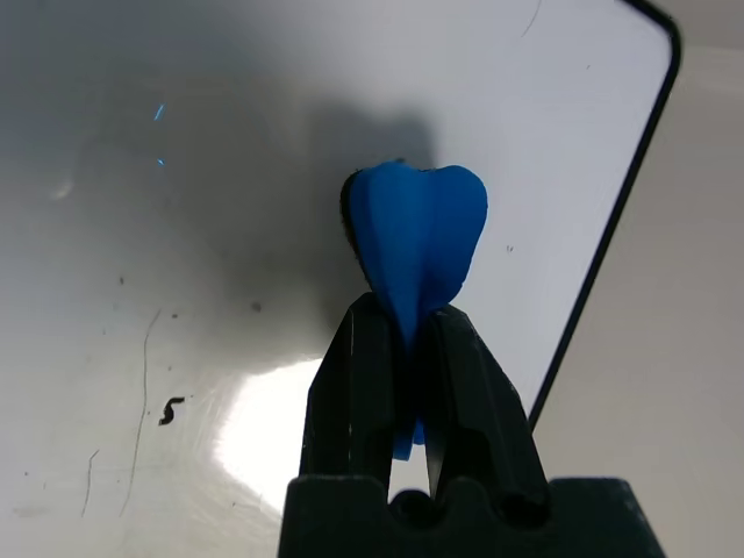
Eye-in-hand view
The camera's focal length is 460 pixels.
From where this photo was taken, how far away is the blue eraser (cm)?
about 10.9 centimeters

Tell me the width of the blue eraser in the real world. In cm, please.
about 2.9 centimeters

